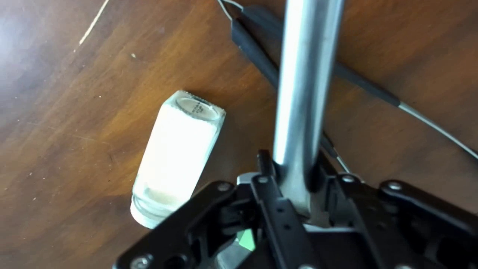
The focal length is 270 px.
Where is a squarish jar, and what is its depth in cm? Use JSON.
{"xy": [175, 161], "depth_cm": 19.3}
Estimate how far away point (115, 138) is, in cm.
23.6
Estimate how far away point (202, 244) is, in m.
0.103
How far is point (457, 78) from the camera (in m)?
0.192
